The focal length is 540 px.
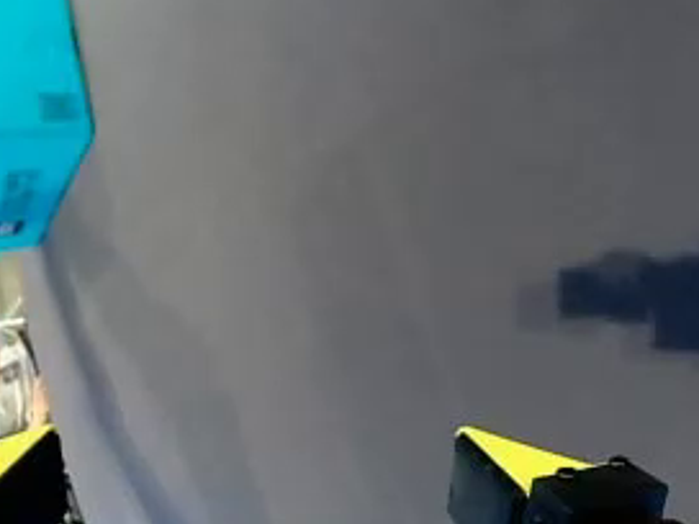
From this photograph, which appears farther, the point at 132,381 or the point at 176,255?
the point at 132,381

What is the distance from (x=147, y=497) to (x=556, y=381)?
559 mm

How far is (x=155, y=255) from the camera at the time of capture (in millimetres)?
482

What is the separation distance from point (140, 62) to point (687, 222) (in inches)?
18.25

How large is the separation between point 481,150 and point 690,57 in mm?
107

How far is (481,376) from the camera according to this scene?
261mm

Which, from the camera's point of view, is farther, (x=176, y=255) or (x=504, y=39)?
(x=176, y=255)

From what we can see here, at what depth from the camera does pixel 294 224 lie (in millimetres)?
340

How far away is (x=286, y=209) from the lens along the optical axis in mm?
345

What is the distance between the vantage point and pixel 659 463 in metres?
0.197

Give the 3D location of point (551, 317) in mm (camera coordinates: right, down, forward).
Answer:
(91, 25, 231)

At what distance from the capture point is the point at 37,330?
888 mm

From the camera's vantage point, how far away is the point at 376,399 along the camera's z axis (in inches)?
12.25

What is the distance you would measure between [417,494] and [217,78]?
318 mm

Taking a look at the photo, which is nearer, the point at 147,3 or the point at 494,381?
the point at 494,381

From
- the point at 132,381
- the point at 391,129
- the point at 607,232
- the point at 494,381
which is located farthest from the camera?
the point at 132,381

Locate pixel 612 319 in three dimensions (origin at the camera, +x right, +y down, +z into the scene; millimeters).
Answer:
(113, 25, 210)

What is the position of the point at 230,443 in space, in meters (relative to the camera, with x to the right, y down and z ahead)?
(-0.098, 0.156, 0.435)

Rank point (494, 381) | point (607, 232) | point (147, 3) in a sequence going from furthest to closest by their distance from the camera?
1. point (147, 3)
2. point (494, 381)
3. point (607, 232)

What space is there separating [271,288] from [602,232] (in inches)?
8.94

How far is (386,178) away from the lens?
285 mm

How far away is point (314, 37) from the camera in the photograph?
0.995ft

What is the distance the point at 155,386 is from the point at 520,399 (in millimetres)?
405
